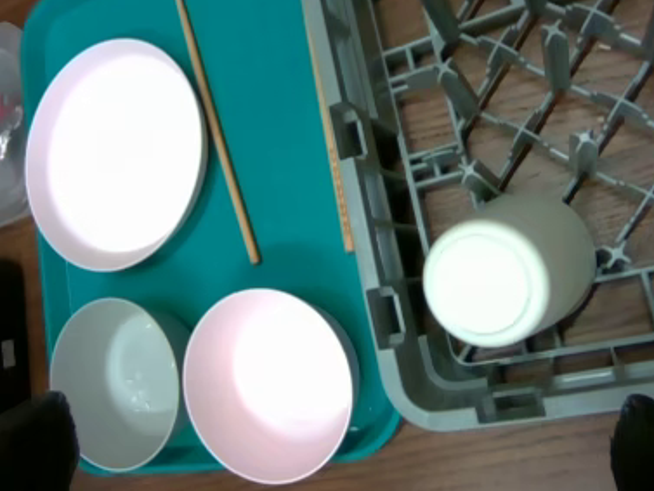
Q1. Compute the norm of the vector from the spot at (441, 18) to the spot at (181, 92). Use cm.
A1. ~21.5 centimetres.

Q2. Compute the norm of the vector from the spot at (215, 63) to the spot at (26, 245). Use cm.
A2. ~24.6 centimetres.

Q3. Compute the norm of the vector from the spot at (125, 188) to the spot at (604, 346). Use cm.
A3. ~36.8 centimetres.

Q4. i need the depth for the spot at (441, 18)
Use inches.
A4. ~12.6 inches.

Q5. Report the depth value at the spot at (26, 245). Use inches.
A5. ~20.3 inches.

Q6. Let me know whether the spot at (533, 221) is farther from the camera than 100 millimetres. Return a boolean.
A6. True

